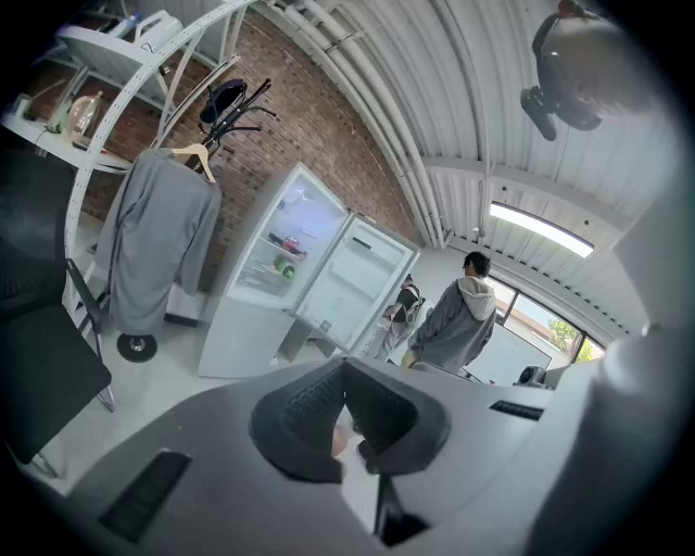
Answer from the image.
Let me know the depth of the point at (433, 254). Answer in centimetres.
301
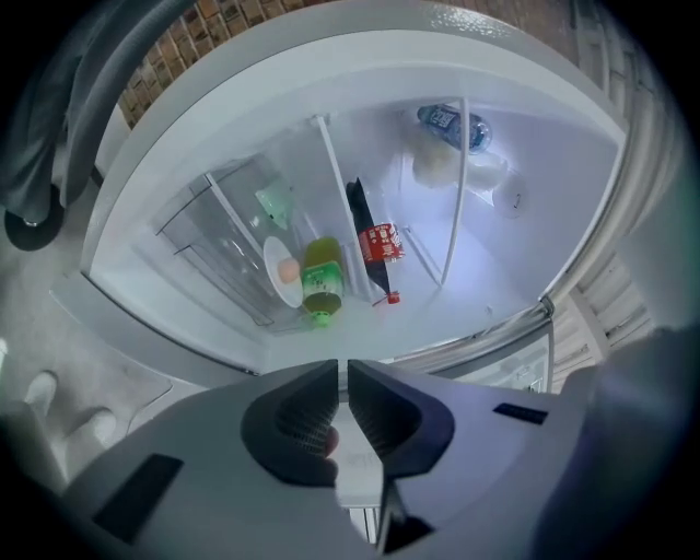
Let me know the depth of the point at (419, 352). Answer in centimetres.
33
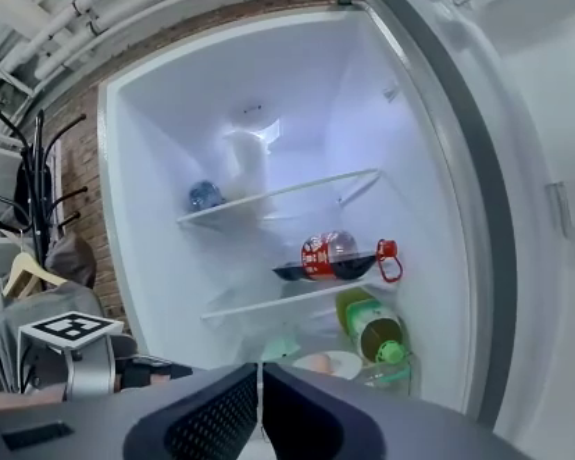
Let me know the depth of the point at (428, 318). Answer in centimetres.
30
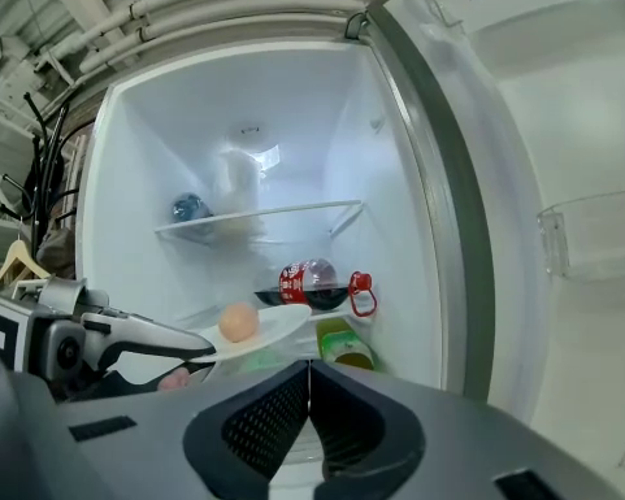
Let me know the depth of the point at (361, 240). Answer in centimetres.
39
